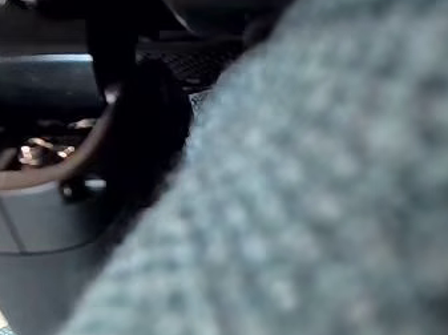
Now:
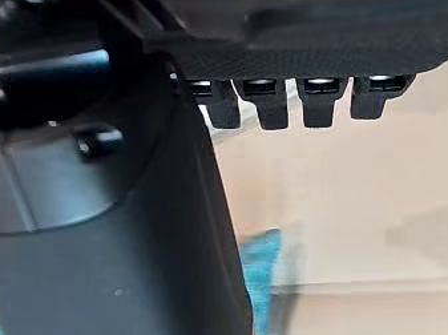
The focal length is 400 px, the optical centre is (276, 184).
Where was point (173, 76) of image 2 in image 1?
on the gripper
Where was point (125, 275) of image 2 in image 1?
moved
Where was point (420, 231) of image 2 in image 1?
out of view
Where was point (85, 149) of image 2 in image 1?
on the gripper
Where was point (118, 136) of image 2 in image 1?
on the gripper
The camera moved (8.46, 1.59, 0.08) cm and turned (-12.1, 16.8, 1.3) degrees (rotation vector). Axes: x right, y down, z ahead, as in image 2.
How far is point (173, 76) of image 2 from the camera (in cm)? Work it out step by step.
Same point in image 1: it moves with the camera, so can't triangulate
Depth: about 6.3 cm
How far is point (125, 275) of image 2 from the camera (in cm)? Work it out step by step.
Same point in image 1: it moved, so can't triangulate
Depth: about 5.4 cm
